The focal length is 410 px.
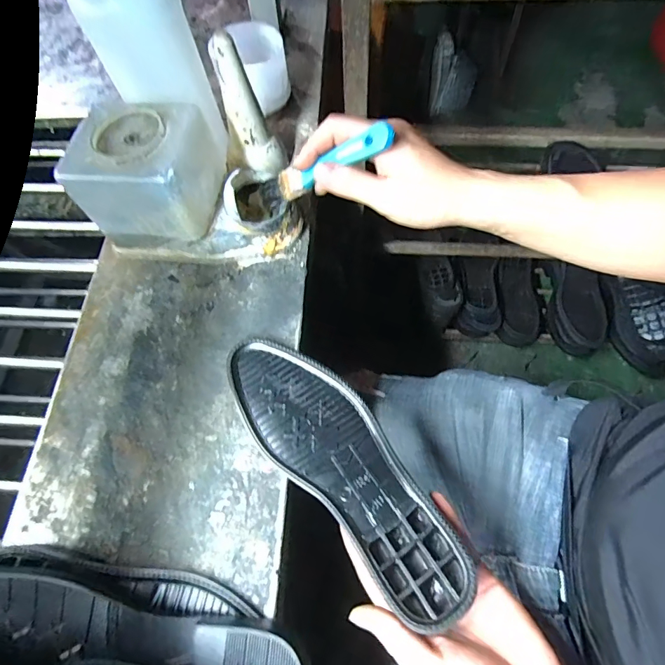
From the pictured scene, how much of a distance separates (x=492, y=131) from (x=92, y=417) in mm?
862

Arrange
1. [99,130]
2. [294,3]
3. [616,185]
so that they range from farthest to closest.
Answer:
[294,3] → [99,130] → [616,185]

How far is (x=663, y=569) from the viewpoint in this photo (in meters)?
0.275

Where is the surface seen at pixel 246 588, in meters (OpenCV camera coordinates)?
(-0.066, 0.197, 0.319)

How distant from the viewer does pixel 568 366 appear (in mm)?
1126

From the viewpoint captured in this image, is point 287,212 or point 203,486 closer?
point 203,486

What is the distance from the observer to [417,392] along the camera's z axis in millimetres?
551

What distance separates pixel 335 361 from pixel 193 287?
760 mm

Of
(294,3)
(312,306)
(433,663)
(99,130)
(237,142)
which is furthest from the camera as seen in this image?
(312,306)

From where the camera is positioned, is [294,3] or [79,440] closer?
[79,440]

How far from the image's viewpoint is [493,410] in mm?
483

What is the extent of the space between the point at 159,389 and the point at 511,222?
0.353 m

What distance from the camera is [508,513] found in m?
0.440

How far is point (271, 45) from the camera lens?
1.703ft

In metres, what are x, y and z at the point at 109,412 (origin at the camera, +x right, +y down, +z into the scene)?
(-0.208, 0.074, 0.384)

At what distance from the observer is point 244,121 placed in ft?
1.424

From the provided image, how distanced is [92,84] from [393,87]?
1.042 m

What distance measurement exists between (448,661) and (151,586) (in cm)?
21.6

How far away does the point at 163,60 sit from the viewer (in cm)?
38.4

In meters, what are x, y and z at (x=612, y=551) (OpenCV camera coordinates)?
(0.205, 0.160, 0.303)

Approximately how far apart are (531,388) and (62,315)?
575 mm

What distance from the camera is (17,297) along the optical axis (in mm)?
723
